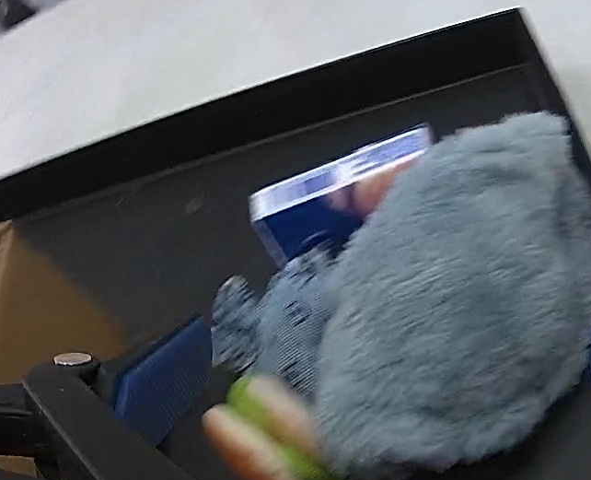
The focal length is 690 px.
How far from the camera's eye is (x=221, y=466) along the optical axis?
0.763 ft

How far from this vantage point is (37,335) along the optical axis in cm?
20.5

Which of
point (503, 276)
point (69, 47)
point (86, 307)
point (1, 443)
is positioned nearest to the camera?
point (1, 443)

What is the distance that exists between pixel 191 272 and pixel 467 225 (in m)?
0.150

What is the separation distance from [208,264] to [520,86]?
15.8cm

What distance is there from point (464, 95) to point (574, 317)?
143 mm

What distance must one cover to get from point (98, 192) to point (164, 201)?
4.7 cm

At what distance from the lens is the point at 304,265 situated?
24.3cm

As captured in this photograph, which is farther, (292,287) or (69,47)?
(69,47)

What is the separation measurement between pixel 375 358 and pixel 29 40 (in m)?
0.522

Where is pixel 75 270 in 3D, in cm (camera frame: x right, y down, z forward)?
(-11.0, 1.7, 32.9)

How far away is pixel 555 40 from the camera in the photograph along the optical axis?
310 millimetres

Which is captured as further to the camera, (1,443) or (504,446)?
(504,446)

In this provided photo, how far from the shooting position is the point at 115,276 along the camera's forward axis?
1.030 feet

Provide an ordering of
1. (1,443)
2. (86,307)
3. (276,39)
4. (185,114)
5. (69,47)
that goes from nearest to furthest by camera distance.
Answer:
(1,443) → (86,307) → (185,114) → (276,39) → (69,47)

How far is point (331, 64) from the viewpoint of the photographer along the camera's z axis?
0.986 ft

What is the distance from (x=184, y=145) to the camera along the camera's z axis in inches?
13.16

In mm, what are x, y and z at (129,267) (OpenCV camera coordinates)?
(-78, 14, 314)

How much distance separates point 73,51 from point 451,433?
1.510 feet

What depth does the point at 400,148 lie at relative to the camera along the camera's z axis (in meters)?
0.228

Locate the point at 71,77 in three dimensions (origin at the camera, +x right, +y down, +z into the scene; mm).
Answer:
(-173, -118, 493)

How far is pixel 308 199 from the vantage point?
0.232m

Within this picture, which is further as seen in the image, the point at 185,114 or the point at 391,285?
the point at 185,114
